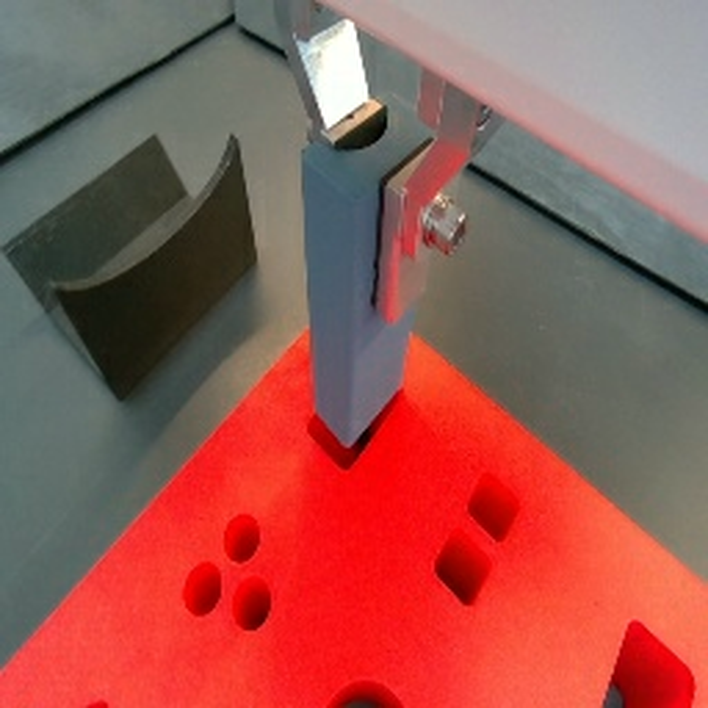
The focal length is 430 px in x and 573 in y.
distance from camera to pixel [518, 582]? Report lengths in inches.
7 in
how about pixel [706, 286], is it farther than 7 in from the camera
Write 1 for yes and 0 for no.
1
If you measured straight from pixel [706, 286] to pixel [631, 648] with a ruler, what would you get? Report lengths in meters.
0.22 m
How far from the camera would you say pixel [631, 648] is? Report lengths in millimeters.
174 mm
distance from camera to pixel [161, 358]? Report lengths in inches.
11 in
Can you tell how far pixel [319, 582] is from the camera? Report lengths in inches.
7 in
